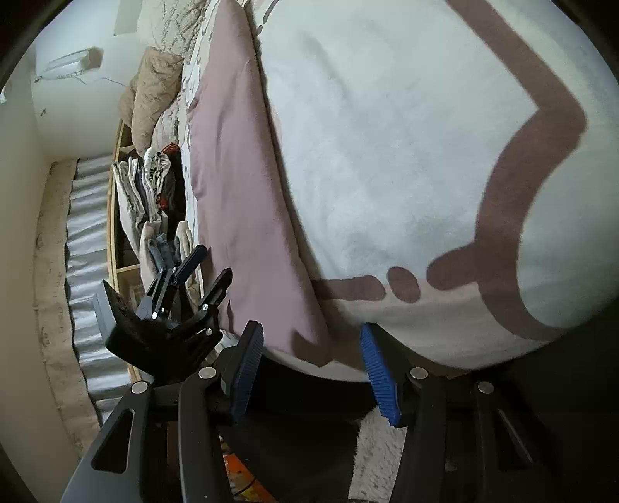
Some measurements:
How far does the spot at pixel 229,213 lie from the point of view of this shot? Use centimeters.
approx. 18.5 cm
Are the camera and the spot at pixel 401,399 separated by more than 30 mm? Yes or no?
yes
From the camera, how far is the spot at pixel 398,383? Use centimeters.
approx. 6.6 cm
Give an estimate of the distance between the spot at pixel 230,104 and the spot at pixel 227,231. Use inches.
approx. 4.3 in
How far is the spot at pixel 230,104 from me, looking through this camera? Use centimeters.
approx. 14.8 cm
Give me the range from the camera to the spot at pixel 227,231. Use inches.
approx. 7.9 in
